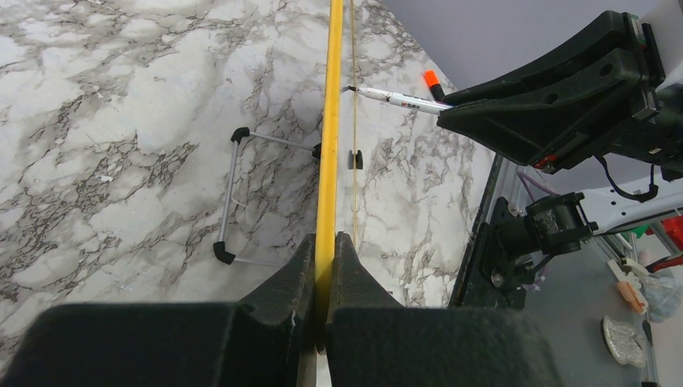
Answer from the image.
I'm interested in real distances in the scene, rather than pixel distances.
[INFO] range the spot at (291,289) to the spot at (645,56): 0.25 m
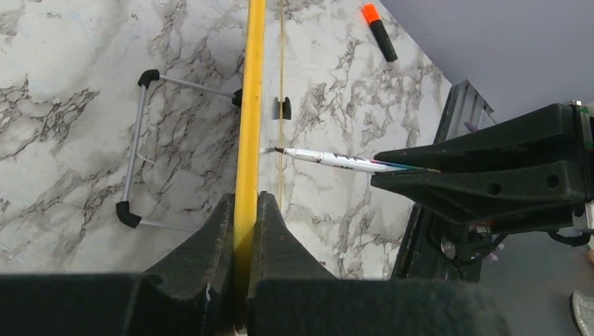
[INFO] range the spot at (159,145) to the spot at (372,106): 0.35 m
